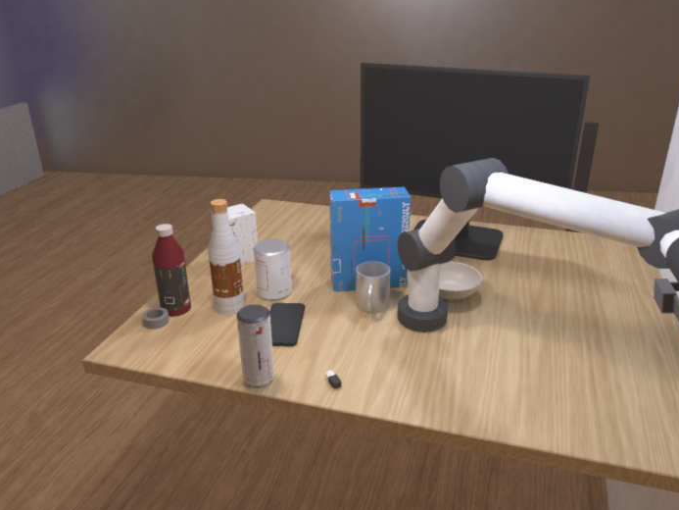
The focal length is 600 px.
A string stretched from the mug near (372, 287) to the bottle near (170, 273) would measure 39 centimetres.
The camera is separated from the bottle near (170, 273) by 117 centimetres.
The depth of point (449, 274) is 132 centimetres.
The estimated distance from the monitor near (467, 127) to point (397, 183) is 22 centimetres.
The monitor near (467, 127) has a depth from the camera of 137 centimetres.
